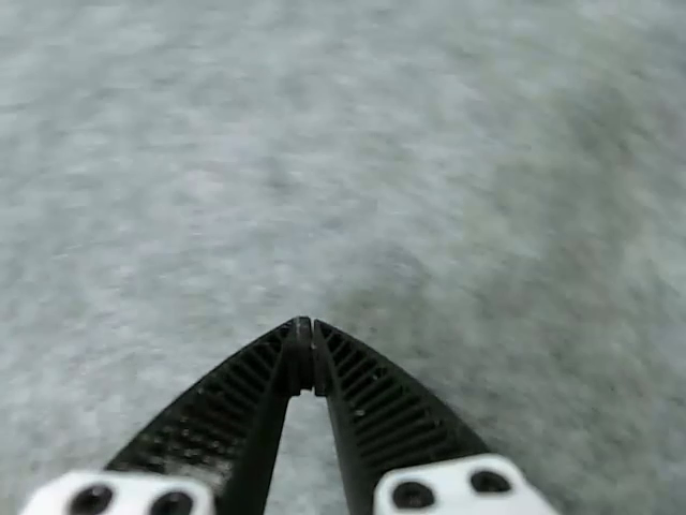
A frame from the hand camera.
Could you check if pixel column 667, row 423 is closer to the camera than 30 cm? Yes
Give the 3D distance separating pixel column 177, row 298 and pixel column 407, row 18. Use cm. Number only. 12.2
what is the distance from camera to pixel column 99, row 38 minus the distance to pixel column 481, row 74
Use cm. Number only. 3.0
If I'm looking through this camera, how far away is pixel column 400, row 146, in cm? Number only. 15.9
